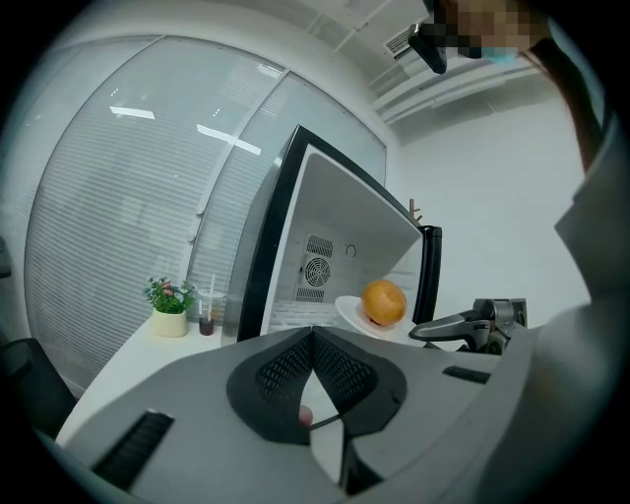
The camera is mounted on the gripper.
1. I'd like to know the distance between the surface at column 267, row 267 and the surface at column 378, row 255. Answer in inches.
15.7 inches
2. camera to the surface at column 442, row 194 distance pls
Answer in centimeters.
93.2 centimeters
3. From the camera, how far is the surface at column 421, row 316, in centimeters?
31.2 centimeters
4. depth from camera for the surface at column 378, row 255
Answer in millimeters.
450 millimeters
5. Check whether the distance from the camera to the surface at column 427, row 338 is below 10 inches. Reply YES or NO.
YES
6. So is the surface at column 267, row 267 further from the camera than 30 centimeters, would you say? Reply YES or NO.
NO
